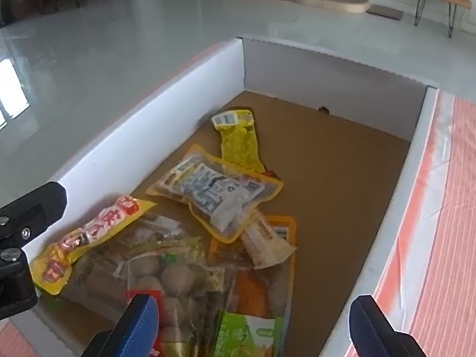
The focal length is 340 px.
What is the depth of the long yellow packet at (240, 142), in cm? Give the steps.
Real size ≈ 4.9 cm
Edge pixels: (220, 147), (257, 138)
Apparent size = √((257 - 220)² + (147 - 138)²) = 38 px
Distance = focal length · real size / apparent size = 340 · 4.9 / 38 = 43.8 cm
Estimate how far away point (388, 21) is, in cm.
204.6
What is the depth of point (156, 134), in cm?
40.2
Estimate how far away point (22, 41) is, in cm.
267.1
